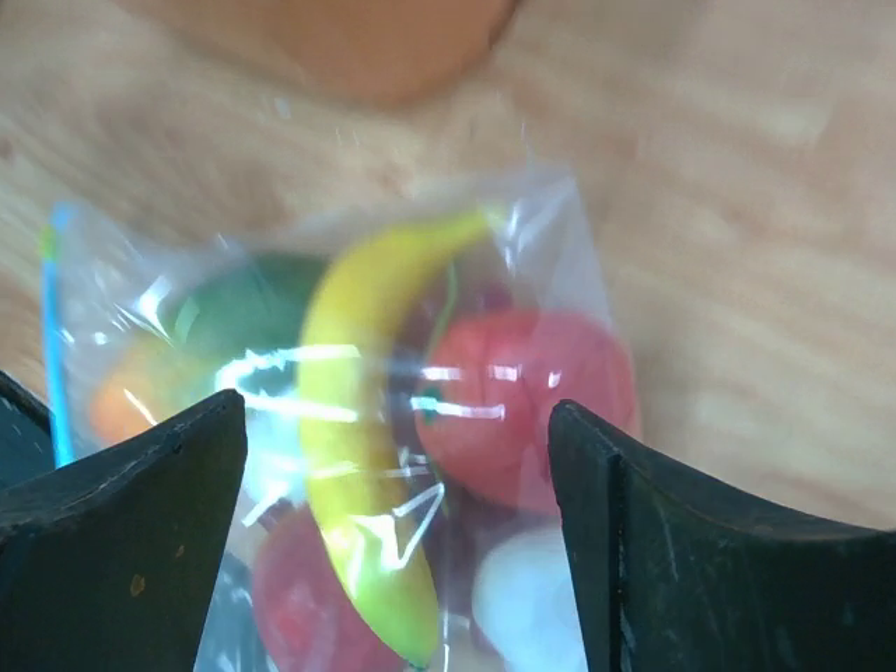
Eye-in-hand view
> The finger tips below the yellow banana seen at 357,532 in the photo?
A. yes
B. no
B
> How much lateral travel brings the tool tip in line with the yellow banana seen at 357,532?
left 1.4 cm
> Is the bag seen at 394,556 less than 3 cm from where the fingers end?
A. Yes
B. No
B
